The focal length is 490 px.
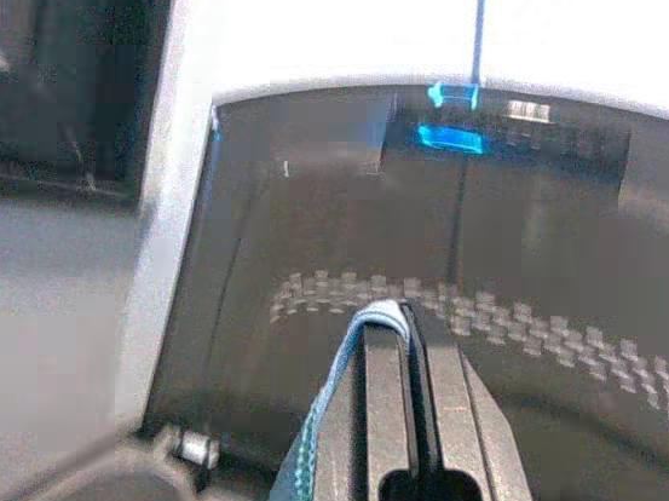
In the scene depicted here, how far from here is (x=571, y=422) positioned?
1.016ft

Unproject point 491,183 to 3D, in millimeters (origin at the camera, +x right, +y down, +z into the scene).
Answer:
(109, -46, 336)

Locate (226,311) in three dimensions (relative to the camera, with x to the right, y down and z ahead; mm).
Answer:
(-85, 48, 388)

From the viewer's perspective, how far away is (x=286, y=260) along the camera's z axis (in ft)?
1.250

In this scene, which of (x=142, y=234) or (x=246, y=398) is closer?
(x=246, y=398)

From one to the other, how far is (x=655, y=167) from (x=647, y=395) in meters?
0.143

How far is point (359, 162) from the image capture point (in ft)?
1.211

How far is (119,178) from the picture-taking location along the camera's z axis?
558 mm

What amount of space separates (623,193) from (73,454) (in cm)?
41.0

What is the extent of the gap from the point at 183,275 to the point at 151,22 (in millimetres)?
351

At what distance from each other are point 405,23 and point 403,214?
255 mm

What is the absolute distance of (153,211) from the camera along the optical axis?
23.86 inches

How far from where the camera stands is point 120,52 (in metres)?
0.550

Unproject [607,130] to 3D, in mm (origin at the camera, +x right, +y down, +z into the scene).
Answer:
(181, -80, 318)

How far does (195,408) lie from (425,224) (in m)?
0.224

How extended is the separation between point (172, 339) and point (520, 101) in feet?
1.041

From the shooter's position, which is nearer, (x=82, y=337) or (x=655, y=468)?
(x=655, y=468)

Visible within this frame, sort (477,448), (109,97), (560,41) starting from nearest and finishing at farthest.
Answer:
(477,448)
(560,41)
(109,97)

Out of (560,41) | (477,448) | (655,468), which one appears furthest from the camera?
(560,41)

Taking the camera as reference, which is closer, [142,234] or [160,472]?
[160,472]

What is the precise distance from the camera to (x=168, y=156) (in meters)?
0.612

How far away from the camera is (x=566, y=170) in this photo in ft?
1.056

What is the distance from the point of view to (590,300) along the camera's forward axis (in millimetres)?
310
